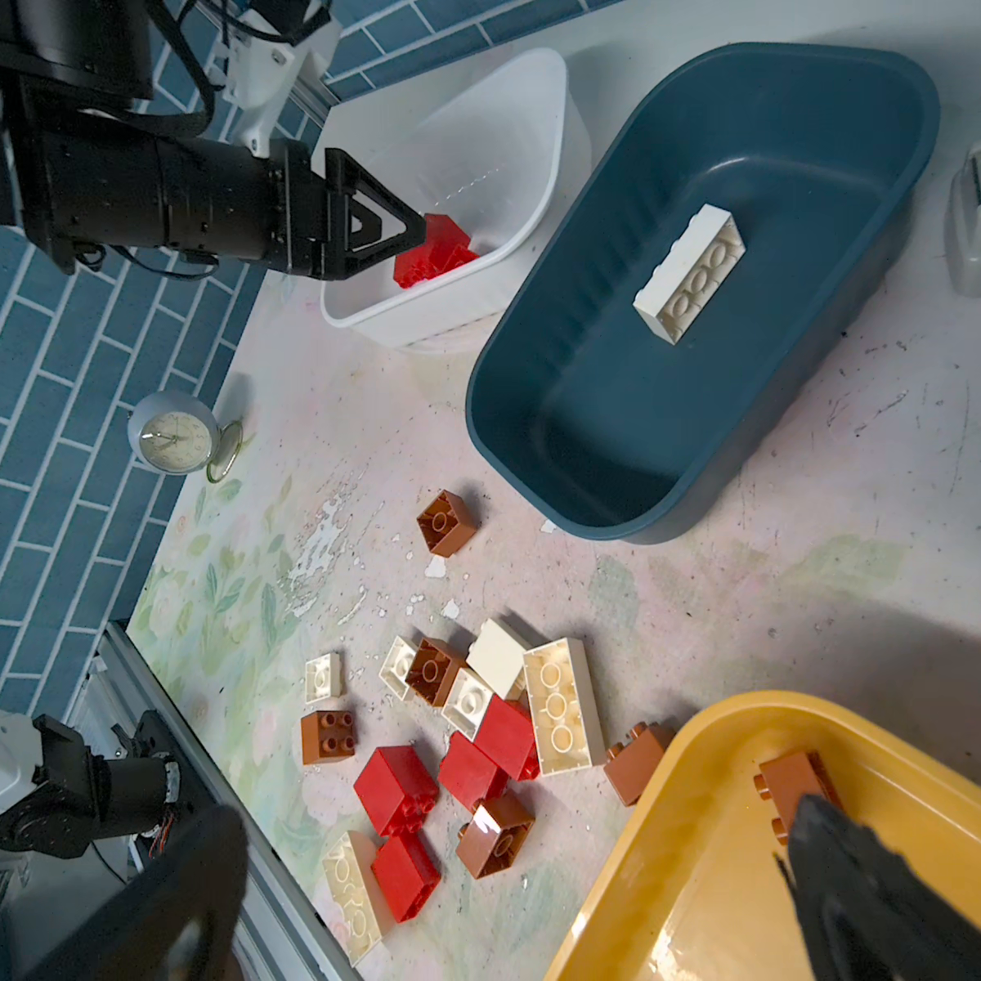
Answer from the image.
Suppose I flip the picture like a mirror. Where does the white lego at <698, 263> land relative to the red lego at <398, 791>: right or left?
left
If paint floods the photo upward from the bottom, does the red lego at <398, 791> stay clear of it longer than the white lego at <698, 263>?
no
Taking rightward in the camera view as positive, is the sideways position of the white lego at <698, 263> minus that of the gripper positive or negative?
positive
A graduated filter darkens the photo progressively toward its bottom edge. Which of the white lego at <698, 263> or the red lego at <398, 791> gets darkened more?
the red lego
